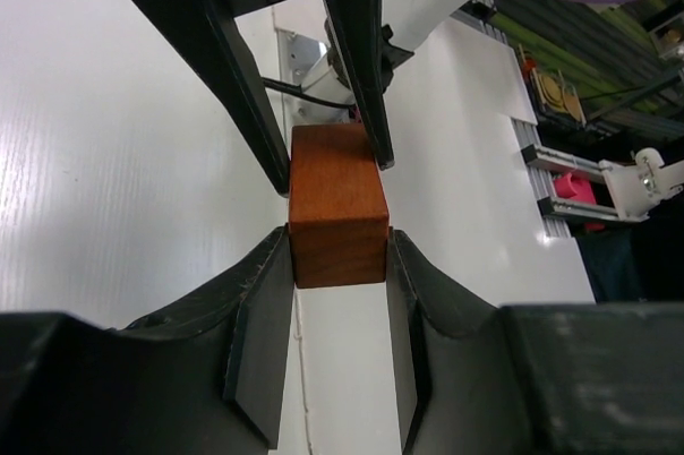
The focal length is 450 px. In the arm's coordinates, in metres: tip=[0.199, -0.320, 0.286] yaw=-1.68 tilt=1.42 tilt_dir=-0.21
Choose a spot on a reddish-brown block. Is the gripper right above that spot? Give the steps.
Reddish-brown block: at (339, 211)
Going straight down, the gripper lands at: (339, 238)
Offset right in the picture ≈ -0.010 m
Offset up in the picture ≈ 0.001 m
Picture right, in the arm's axes = (cos(yaw), sin(yaw)) = (cos(-1.68), sin(-1.68)) = (-0.109, -0.994)
Picture up, in the arm's axes = (-sin(yaw), cos(yaw)) = (0.994, -0.109)
Move = offset right × picture right + offset up × picture up = -0.010 × (-0.109, -0.994) + 0.001 × (0.994, -0.109) = (0.002, 0.010) m
Goal = tip + move = (0.199, -0.320) + (0.002, 0.010) = (0.201, -0.310) m
Distance to move = √(0.002² + 0.010²) = 0.010 m
Lined up (within 0.02 m)? 0.010 < 0.02, so yes
